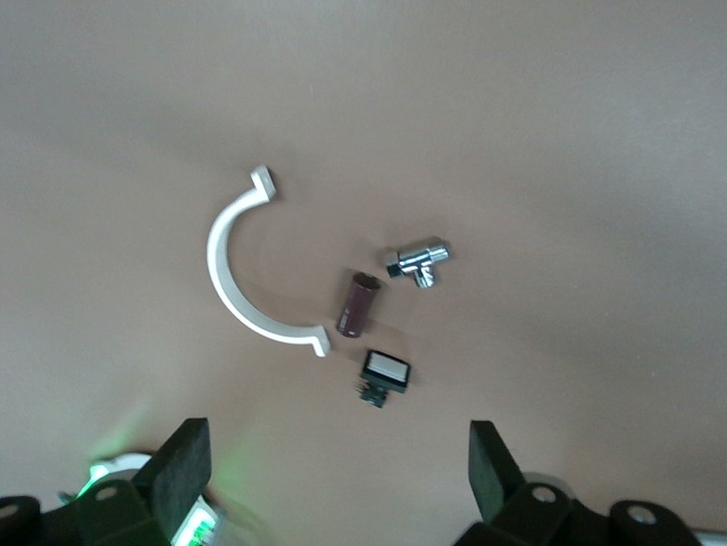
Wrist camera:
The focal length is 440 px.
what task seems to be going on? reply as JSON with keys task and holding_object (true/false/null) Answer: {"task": "possibly getting ready to pick up one of the loose parts on a plain surface", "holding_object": false}
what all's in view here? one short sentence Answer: A curved white handle-like piece, a dark brown cylinder, a chrome fitting, a small black part with a pale rectangular face, and two black gripper fingers.
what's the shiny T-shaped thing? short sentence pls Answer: It looks like a chrome plumbing fitting or small valve.
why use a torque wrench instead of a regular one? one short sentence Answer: It lets you tighten a fastener to a set torque so you don't over- or under-tighten it.
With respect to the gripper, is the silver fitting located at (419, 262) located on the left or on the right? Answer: right
